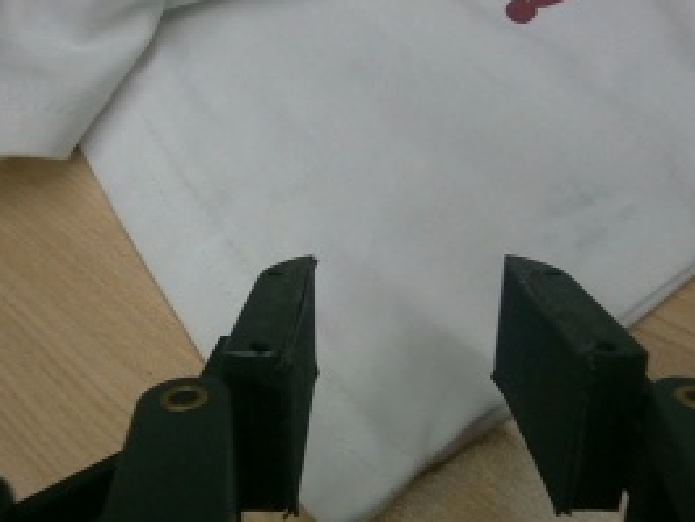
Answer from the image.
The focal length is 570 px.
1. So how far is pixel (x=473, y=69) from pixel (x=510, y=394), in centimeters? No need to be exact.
11 cm
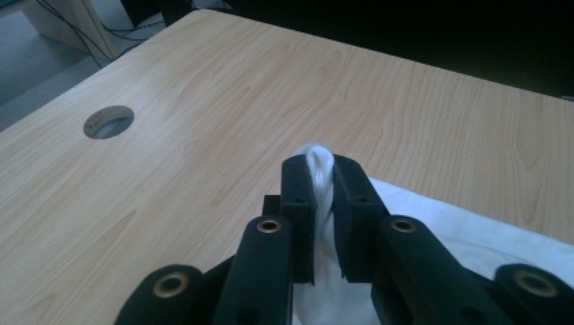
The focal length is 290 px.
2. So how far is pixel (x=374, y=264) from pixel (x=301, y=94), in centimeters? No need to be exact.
27 cm
